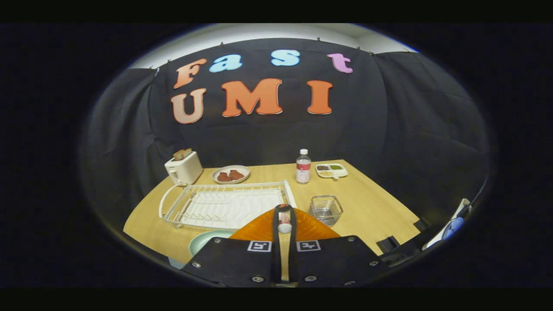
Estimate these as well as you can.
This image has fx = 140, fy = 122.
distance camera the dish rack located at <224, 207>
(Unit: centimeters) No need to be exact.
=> Its depth is about 45 cm.
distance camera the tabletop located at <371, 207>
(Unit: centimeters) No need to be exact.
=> Its depth is about 42 cm.
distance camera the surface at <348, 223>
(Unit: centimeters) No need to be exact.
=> Its depth is about 36 cm.
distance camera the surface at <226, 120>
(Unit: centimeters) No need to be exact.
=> Its depth is about 77 cm.
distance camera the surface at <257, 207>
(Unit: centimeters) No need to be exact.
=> Its depth is about 46 cm.
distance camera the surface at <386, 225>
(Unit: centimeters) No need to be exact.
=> Its depth is about 31 cm.
